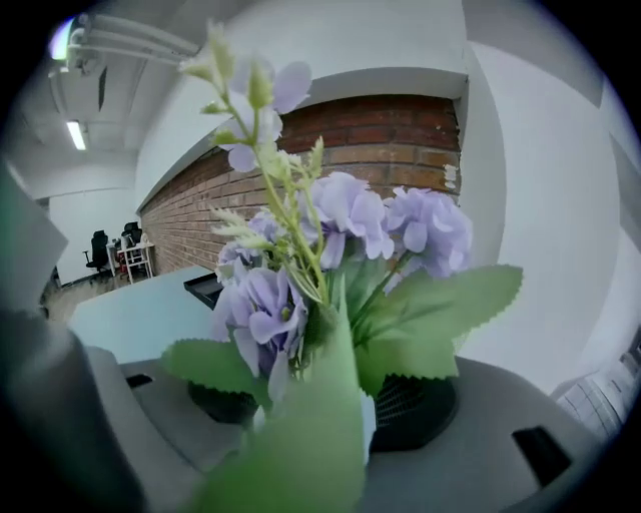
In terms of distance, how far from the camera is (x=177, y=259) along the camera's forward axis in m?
1.117

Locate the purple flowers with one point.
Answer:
(331, 231)

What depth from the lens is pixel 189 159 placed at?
2.066ft

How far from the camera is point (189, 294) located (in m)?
0.528

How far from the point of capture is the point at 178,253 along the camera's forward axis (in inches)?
42.49

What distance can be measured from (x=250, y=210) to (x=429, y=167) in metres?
0.618

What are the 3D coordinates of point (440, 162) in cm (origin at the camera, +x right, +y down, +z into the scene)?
(30.8, -25.0, 27.5)

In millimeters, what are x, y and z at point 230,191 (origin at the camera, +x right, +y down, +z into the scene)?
(-397, -328, 608)

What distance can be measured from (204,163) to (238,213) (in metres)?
0.493

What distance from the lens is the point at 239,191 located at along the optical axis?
1.908 ft

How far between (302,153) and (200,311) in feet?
2.073

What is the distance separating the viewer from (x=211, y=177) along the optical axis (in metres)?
0.663

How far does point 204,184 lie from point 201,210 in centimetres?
15.6

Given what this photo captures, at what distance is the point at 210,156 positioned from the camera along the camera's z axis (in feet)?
2.110

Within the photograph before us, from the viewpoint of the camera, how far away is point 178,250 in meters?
1.065

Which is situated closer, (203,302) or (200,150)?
(203,302)

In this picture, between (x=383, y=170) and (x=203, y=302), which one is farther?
(x=203, y=302)
